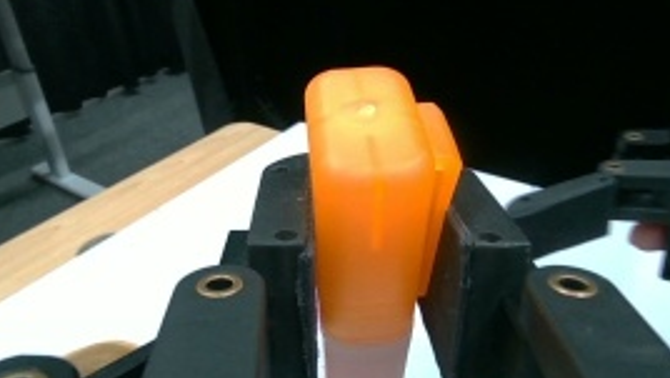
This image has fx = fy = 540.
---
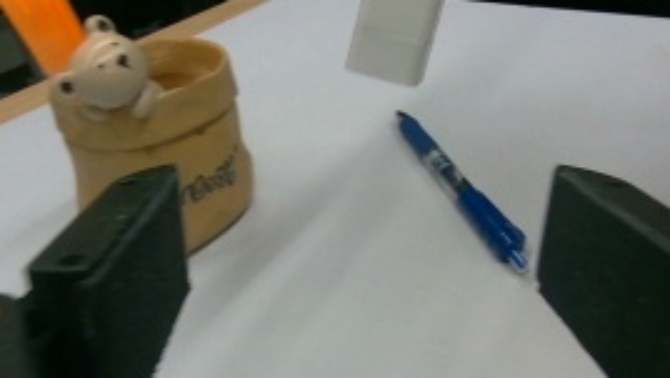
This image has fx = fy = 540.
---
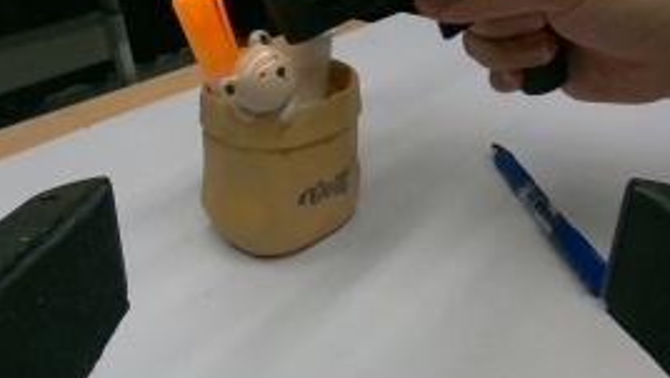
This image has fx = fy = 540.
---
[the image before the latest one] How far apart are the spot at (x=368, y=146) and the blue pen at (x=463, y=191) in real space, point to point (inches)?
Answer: 3.1
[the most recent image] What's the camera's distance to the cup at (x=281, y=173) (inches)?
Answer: 9.8
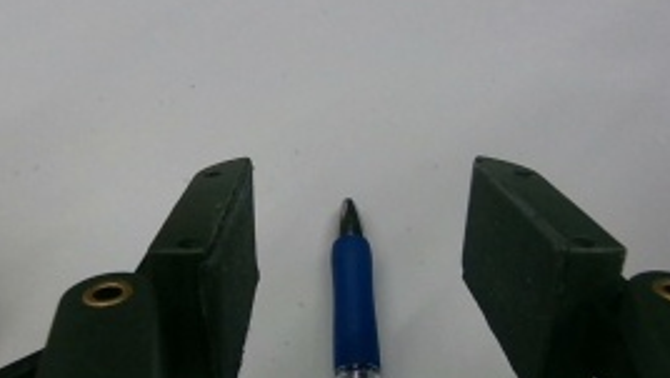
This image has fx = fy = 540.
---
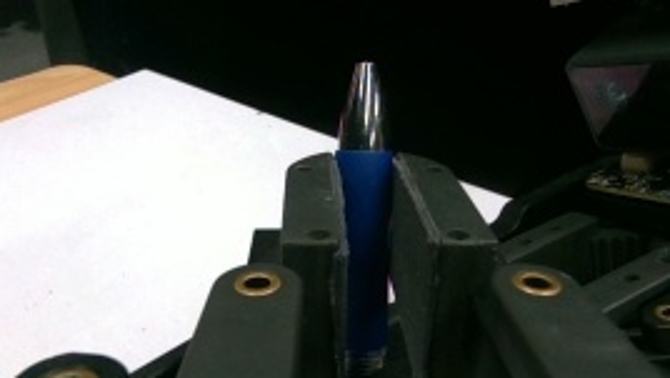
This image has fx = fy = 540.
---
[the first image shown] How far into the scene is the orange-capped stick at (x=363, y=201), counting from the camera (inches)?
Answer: 3.3
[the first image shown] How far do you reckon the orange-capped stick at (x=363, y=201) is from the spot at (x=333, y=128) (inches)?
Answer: 0.5
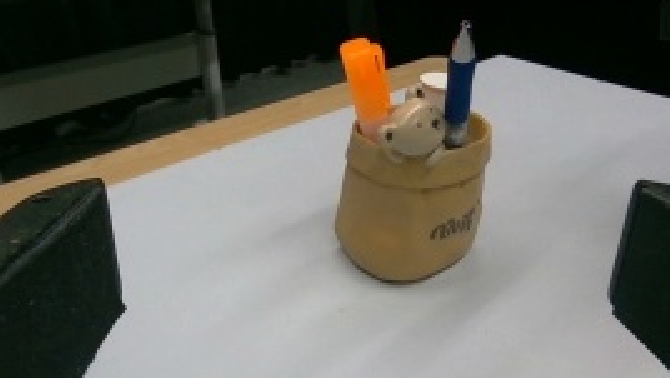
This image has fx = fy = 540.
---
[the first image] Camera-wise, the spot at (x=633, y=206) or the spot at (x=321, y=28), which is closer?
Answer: spot at (x=633, y=206)
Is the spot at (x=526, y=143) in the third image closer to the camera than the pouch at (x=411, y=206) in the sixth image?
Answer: No.
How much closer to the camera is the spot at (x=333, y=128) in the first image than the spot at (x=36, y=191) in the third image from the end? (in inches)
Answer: 3.5
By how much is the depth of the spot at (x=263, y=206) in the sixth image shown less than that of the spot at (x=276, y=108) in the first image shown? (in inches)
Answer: 41.3
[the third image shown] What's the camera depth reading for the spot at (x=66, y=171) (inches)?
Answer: 13.9
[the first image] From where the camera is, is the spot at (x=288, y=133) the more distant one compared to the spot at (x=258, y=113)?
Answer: No.
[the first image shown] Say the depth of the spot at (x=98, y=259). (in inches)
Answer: 16.0
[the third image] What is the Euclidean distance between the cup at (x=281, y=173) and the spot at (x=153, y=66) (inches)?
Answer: 90.8
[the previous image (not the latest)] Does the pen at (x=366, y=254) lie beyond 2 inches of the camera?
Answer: Yes.
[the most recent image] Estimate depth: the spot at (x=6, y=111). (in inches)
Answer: 61.3
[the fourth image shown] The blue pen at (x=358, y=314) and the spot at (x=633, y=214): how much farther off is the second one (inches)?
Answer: 1.3
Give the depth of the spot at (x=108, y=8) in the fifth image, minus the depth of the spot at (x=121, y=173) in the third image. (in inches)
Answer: 33.4
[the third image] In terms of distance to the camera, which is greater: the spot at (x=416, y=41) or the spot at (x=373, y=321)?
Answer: spot at (x=416, y=41)
